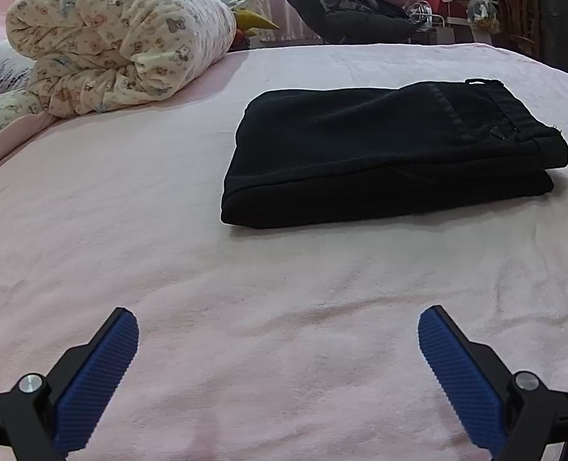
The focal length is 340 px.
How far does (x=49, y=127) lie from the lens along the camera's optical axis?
58.1cm

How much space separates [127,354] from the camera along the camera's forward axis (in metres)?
0.100

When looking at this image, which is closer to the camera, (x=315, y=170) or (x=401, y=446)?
(x=401, y=446)

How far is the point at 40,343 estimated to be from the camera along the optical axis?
0.524 feet

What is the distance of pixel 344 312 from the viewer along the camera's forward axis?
0.168 meters

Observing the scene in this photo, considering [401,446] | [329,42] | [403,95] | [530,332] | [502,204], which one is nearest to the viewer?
[401,446]

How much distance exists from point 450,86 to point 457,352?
0.310m

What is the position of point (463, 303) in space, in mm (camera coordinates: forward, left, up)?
(162, -95, -40)

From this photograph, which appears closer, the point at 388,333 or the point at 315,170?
the point at 388,333

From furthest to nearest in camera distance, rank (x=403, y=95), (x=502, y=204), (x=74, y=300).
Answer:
(x=403, y=95)
(x=502, y=204)
(x=74, y=300)

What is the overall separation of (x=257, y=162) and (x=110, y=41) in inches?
20.79

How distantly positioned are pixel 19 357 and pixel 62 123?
612 mm

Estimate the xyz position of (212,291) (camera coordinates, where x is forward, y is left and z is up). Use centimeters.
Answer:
(19.1, 4.1, -3.5)

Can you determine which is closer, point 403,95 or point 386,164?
point 386,164

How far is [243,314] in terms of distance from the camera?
17.3 centimetres

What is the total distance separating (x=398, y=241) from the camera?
0.209 meters

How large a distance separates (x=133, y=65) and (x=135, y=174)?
14.32 inches

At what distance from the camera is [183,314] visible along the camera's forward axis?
17.7cm

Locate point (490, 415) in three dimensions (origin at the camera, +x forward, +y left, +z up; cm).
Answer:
(6.3, -4.9, -4.5)

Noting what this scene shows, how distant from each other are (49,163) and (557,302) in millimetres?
579

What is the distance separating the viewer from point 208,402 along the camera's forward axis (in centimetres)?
13.1

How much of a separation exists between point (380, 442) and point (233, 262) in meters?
0.137

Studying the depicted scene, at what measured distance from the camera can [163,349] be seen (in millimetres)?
157
